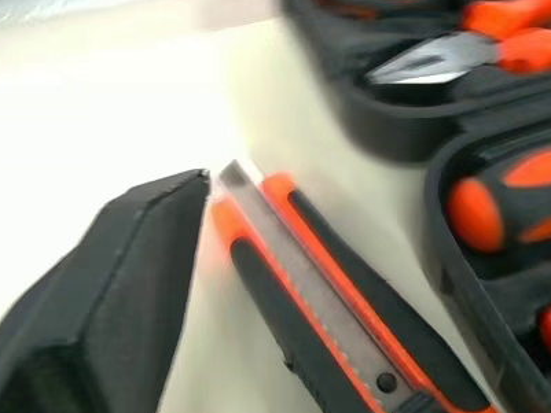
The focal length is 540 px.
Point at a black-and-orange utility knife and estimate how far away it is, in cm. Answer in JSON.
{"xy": [397, 398], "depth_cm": 12.6}
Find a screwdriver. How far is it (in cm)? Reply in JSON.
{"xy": [525, 199], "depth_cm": 15.2}
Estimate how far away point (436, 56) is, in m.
0.206
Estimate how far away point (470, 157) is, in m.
0.167
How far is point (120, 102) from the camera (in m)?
0.218
